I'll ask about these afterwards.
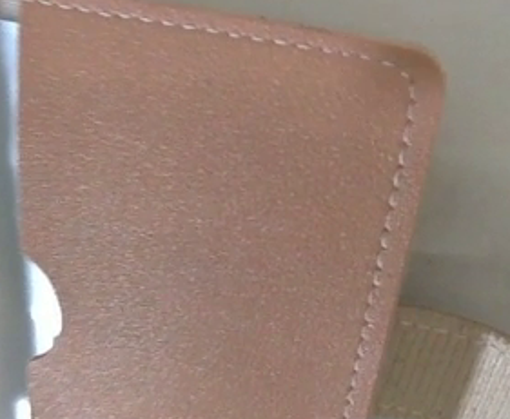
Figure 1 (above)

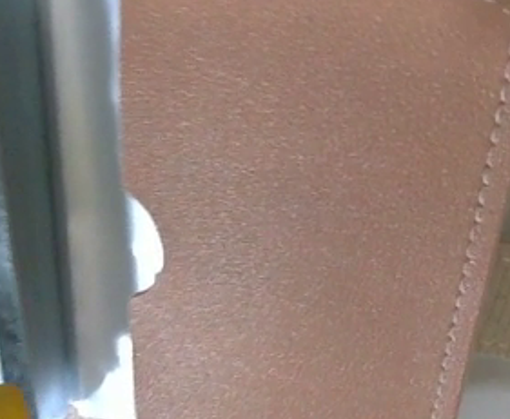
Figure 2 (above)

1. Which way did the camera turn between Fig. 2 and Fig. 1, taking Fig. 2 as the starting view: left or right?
right
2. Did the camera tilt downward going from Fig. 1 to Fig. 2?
yes
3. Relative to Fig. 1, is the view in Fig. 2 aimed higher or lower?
lower
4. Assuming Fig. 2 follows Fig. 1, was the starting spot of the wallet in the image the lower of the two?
yes
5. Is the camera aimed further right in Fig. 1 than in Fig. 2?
yes
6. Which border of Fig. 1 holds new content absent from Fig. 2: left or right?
right
